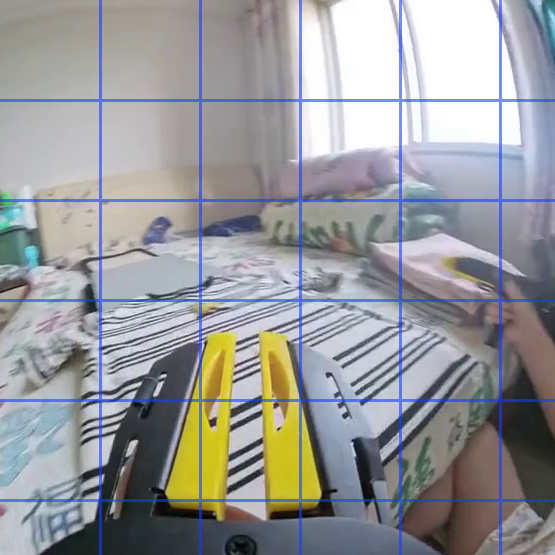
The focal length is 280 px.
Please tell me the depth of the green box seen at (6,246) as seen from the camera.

1790 mm.

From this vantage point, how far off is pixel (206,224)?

3299 mm.

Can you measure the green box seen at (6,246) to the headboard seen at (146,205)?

1521 mm.

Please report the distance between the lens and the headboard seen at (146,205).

2884 mm.

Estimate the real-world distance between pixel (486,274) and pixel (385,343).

523 mm.

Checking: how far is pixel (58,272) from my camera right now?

1969 mm.

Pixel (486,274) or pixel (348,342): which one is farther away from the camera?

Pixel (486,274).

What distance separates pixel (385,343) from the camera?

612 mm.

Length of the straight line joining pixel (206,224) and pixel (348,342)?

2958 mm.

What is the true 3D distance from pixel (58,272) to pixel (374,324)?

2485 mm.

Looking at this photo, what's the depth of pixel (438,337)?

635 mm.

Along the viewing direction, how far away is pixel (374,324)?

702 mm.

